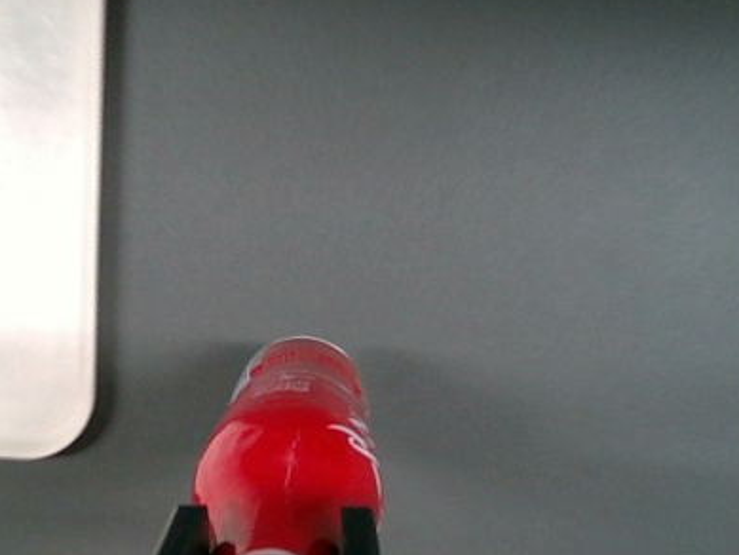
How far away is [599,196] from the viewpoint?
0.372 m

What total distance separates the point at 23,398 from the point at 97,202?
0.107 metres

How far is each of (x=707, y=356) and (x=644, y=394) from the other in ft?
0.120

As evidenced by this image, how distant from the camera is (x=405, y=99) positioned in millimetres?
362

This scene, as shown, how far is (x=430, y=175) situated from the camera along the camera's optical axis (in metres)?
0.366

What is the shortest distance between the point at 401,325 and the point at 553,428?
0.095m

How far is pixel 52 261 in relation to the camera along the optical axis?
1.162ft

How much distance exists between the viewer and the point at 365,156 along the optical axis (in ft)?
1.189

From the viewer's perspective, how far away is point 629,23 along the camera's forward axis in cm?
36.6

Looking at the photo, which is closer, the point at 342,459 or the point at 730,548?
the point at 342,459

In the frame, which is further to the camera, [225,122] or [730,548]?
[730,548]

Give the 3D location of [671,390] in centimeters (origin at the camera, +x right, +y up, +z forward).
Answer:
(15.3, -5.8, 38.4)

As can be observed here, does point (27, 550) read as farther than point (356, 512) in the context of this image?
Yes

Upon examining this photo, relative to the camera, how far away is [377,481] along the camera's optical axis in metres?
0.183

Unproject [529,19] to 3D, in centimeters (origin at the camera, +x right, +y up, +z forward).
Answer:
(7.6, 12.4, 36.3)

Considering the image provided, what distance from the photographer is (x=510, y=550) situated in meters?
0.385

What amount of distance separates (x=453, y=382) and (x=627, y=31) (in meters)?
0.191
